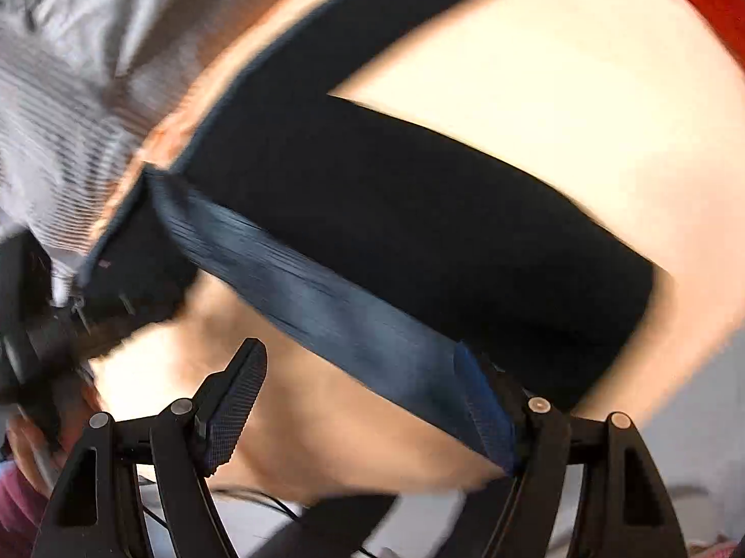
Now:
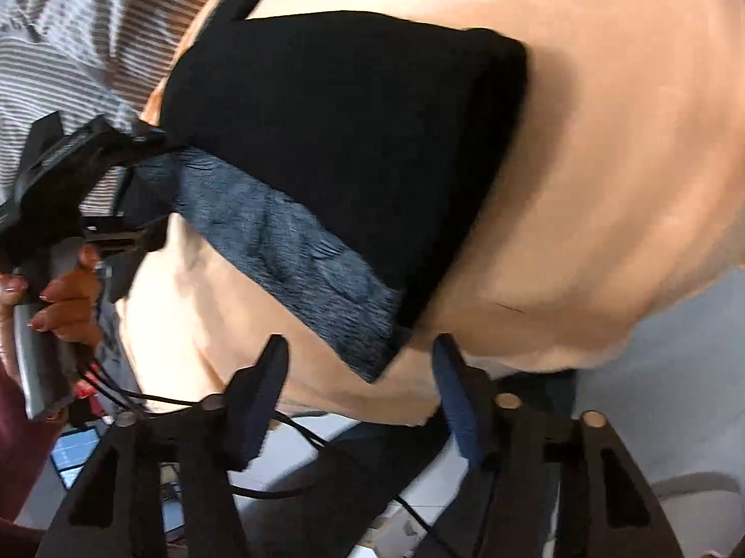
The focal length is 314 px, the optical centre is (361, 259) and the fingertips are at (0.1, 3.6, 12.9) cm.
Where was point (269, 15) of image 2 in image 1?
[367, 105]
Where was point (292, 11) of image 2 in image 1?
[401, 113]
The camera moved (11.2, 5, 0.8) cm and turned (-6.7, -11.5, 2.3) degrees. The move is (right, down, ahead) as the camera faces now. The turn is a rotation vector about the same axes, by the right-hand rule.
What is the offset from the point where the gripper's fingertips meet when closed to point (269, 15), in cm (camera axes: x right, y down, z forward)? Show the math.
In image 1: (367, 105)
Lens distortion: too large to triangulate
Depth by eye ~ 17.5 cm
Right of the camera ~ -6.9 cm
Down from the camera ~ -18.5 cm
Offset = (right, down, depth) - fingertips = (-6.9, -18.5, 17.5) - (0.1, 3.6, 12.9) = (-7.0, -22.1, 4.6) cm
Would closing now pinch that exact spot? no
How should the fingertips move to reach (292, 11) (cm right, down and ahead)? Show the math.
In image 1: (401, 113)
Lens distortion: too large to triangulate
Depth by eye ~ 15.8 cm
Right of the camera ~ -4.6 cm
Down from the camera ~ -16.8 cm
Offset = (right, down, depth) - fingertips = (-4.6, -16.8, 15.8) - (0.1, 3.6, 12.9) = (-4.7, -20.4, 2.9) cm
Would closing now pinch that exact spot? no
